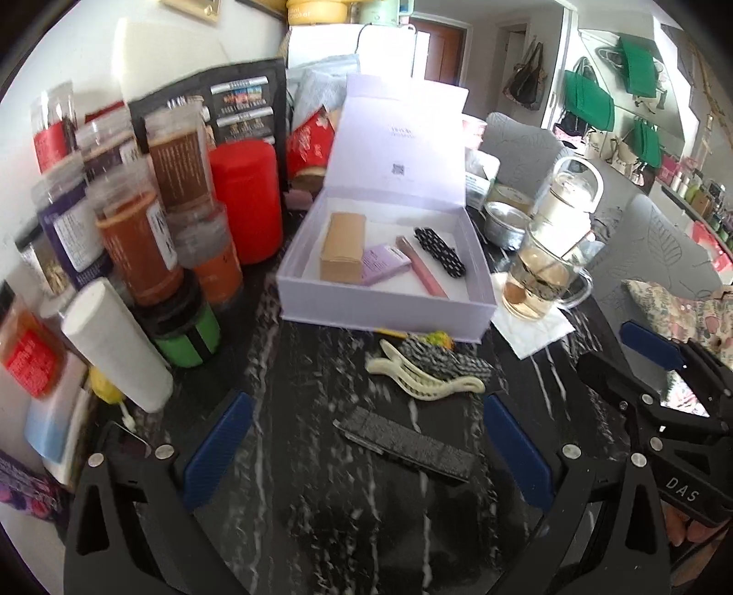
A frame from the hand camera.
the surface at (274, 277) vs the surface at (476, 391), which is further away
surface at (274, 277)

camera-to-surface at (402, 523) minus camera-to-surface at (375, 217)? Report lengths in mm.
-263

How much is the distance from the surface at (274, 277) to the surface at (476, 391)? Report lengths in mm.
270

